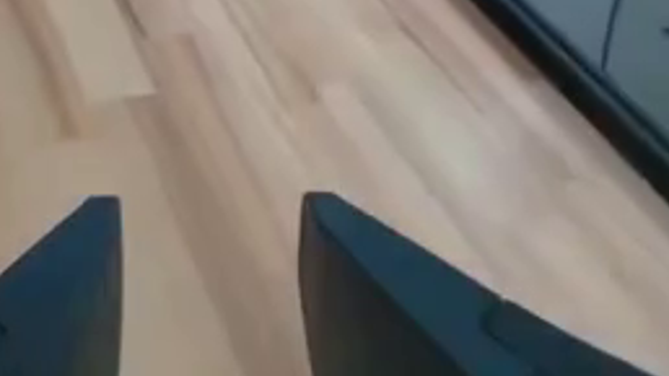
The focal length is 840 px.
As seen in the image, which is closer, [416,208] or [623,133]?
[416,208]

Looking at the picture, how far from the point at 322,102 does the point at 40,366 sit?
45.3cm

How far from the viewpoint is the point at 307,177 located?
0.466m

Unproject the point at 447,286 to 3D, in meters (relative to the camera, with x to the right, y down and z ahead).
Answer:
(0.010, 0.009, 0.084)

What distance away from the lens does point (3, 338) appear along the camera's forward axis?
64mm

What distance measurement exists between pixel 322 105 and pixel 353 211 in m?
0.408

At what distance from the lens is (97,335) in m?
0.074

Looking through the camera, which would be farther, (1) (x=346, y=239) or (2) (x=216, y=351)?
(2) (x=216, y=351)

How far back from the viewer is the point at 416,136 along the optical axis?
0.511 meters

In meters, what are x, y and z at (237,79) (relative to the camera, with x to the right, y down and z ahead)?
(-0.059, -0.065, 0.505)

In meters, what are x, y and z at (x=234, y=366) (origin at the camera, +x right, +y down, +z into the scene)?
(-0.045, 0.078, 0.378)

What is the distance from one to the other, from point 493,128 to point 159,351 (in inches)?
10.06

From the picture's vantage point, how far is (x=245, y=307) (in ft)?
1.310

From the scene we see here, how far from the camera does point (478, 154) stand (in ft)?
1.679

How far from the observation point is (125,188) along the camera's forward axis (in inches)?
16.76

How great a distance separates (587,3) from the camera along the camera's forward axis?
7.554ft

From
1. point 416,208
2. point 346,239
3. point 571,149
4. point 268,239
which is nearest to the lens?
point 346,239

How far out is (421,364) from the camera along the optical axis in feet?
0.253

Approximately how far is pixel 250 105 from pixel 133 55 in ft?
0.254

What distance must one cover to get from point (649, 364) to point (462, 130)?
15.5 centimetres

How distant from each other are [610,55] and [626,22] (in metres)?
0.181

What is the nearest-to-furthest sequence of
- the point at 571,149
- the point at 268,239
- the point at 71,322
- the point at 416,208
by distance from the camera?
the point at 71,322, the point at 268,239, the point at 416,208, the point at 571,149

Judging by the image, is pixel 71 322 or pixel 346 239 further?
pixel 346 239
